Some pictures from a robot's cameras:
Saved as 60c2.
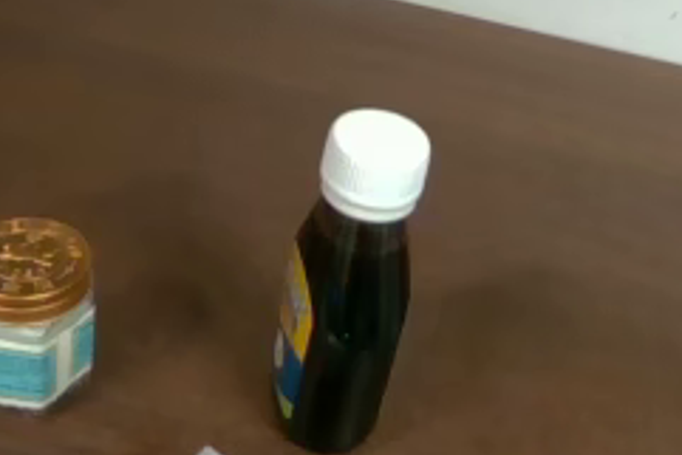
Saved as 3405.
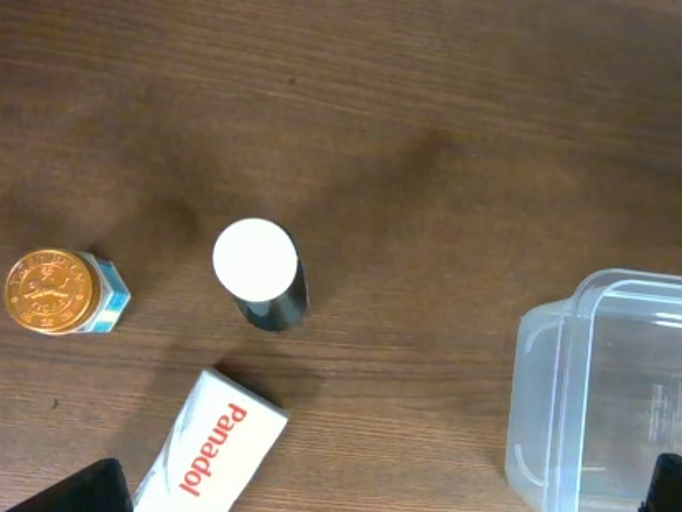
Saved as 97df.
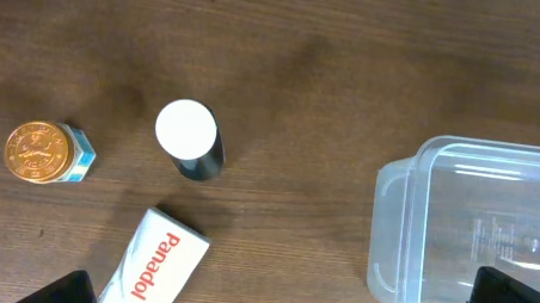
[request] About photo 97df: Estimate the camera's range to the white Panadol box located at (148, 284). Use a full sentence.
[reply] The z-distance from the camera to the white Panadol box located at (148, 284) is 26.3 centimetres.
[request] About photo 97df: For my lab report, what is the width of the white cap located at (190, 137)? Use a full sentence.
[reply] To grasp the white cap located at (190, 137), the gripper must open about 3.0 centimetres.
